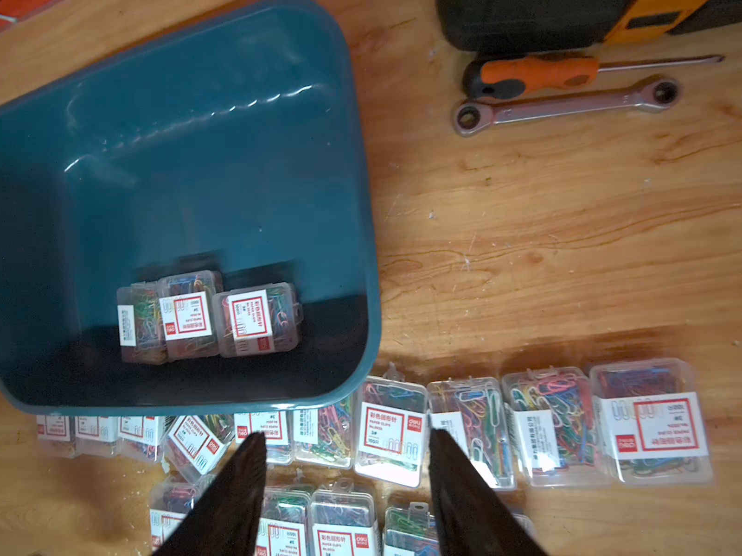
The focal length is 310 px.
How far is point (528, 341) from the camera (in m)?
0.230
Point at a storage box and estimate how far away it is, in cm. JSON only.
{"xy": [153, 169], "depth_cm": 30.8}
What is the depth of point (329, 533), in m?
0.242
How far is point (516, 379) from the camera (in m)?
0.217
